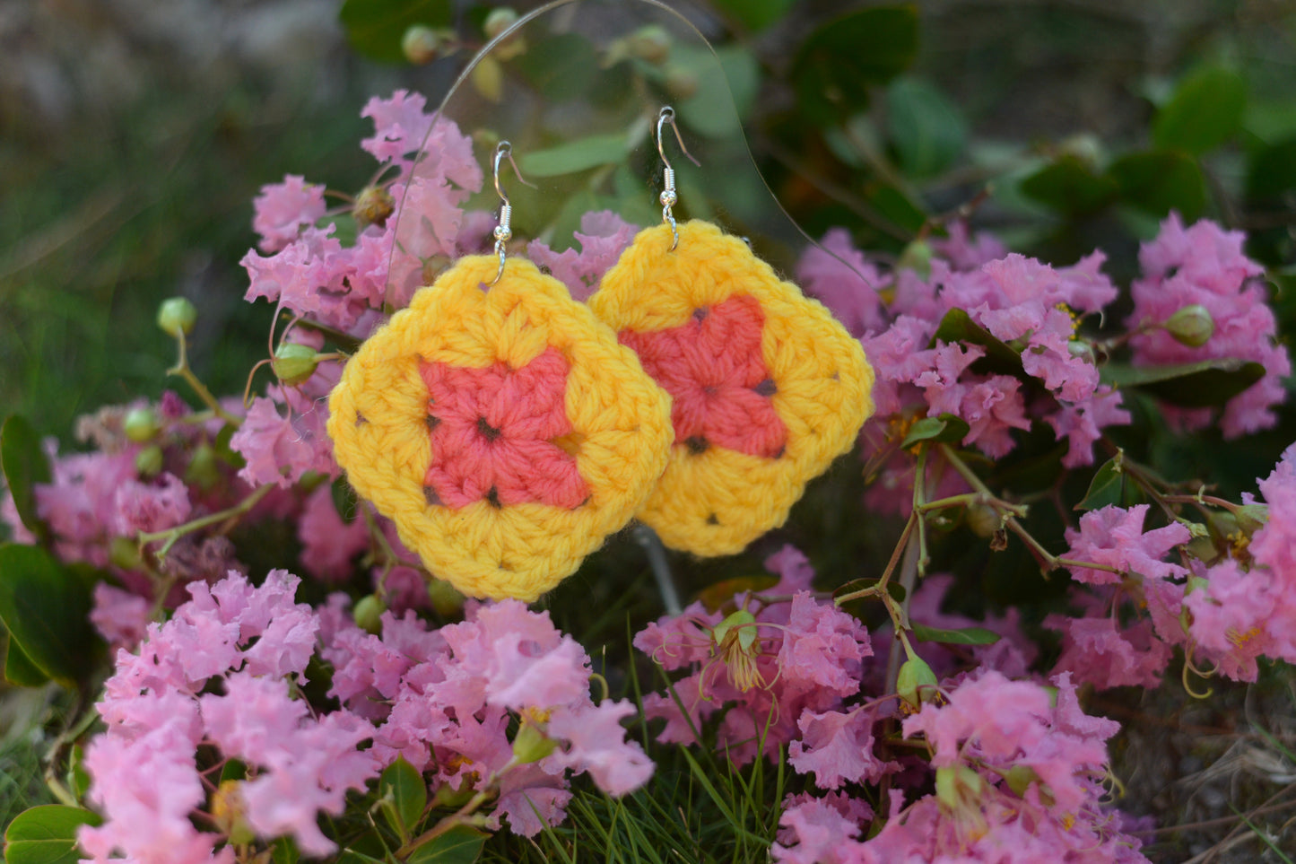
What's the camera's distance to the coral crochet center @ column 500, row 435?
about 21.8 centimeters
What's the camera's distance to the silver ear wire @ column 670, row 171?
about 22.3 centimeters
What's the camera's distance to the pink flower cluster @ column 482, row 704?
about 22.6 centimeters
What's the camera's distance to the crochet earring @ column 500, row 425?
about 21.7 centimeters
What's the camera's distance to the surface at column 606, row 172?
about 23.8 centimeters
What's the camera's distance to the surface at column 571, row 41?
about 24.1 centimeters
